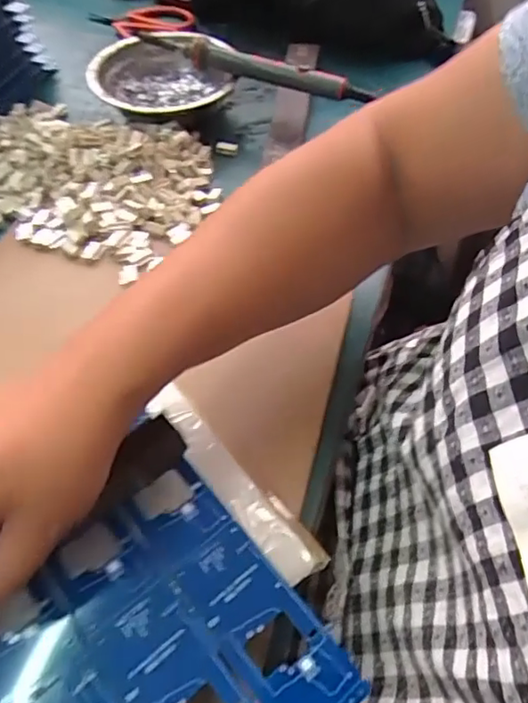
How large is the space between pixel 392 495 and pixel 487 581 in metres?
0.116

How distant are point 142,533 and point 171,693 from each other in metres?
0.070

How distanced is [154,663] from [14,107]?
478 millimetres

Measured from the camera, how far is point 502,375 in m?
0.201

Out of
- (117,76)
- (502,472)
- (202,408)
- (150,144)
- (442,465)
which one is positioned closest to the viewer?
(502,472)

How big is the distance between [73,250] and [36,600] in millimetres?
242

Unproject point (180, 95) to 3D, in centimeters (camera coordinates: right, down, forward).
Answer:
(-7.3, -23.0, 51.2)

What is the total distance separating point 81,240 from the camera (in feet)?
1.424

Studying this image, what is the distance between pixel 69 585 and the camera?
28.1 cm

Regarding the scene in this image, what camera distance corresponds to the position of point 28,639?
10.66 inches

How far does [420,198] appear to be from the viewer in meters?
0.297

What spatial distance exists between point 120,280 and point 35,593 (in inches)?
8.36

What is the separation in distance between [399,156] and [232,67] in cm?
25.2

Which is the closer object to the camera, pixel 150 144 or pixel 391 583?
pixel 391 583

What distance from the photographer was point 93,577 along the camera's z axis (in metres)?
0.283

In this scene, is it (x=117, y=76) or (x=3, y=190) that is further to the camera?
(x=117, y=76)

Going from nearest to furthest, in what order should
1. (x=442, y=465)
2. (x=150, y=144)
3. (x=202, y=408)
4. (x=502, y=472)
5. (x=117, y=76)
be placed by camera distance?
(x=502, y=472) → (x=442, y=465) → (x=202, y=408) → (x=150, y=144) → (x=117, y=76)

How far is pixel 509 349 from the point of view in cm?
19.9

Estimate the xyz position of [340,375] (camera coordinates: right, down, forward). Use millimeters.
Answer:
(51, 15, 377)

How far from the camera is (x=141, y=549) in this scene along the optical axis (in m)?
0.289

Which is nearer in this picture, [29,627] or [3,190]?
[29,627]

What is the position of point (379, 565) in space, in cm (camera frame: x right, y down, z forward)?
(6.1, 11.1, 30.0)

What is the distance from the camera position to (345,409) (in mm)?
370
